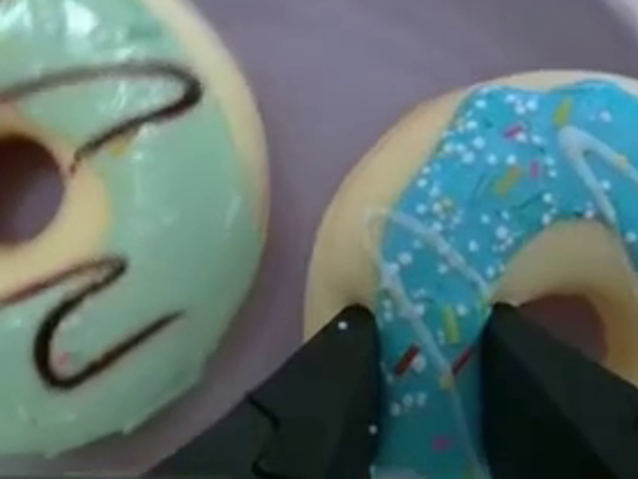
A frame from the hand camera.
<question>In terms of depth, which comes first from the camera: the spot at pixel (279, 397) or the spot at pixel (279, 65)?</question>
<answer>The spot at pixel (279, 397)</answer>
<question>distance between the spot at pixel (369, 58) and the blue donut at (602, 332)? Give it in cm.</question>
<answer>Around 7.2 cm</answer>
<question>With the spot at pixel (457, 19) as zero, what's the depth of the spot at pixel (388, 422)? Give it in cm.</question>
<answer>Around -5.4 cm</answer>
